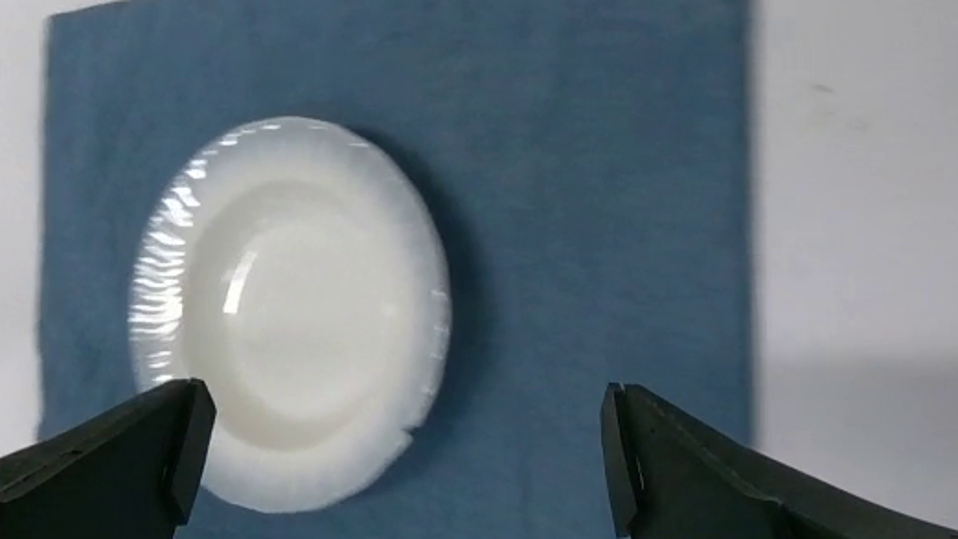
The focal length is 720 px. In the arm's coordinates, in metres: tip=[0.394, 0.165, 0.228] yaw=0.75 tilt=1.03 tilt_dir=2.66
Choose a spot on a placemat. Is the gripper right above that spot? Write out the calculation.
Placemat: pixel (537, 50)
Spot straight below the gripper: (638, 380)
Gap right in the picture ≈ -0.042 m
Gap up in the picture ≈ 0.160 m
Picture right, in the arm's axes = (cos(yaw), sin(yaw)) = (cos(0.75), sin(0.75)) = (0.732, 0.682)
Picture up, in the arm's axes = (-sin(yaw), cos(yaw)) = (-0.682, 0.732)
Move = gap right × picture right + gap up × picture up = -0.042 × (0.732, 0.682) + 0.160 × (-0.682, 0.732) = (-0.140, 0.088) m
New position = tip + move = (0.394, 0.165) + (-0.140, 0.088) = (0.254, 0.253) m
Distance to move = √((-0.140)² + 0.088²) = 0.165 m
Lined up (within 0.02 m)? 0.165 ≥ 0.02, so no
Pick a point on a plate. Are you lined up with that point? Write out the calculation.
Plate: pixel (289, 280)
Spot straight below the gripper: (638, 380)
Gap right in the picture ≈ -0.191 m
Gap up in the picture ≈ 0.053 m
Picture right, in the arm's axes = (cos(yaw), sin(yaw)) = (cos(0.75), sin(0.75)) = (0.732, 0.682)
Picture up, in the arm's axes = (-sin(yaw), cos(yaw)) = (-0.682, 0.732)
Move = gap right × picture right + gap up × picture up = -0.191 × (0.732, 0.682) + 0.053 × (-0.682, 0.732) = (-0.176, -0.091) m
New position = tip + move = (0.394, 0.165) + (-0.176, -0.091) = (0.218, 0.074) m
Distance to move = √((-0.176)² + (-0.091)²) = 0.198 m
Lined up (within 0.02 m)? 0.198 ≥ 0.02, so no
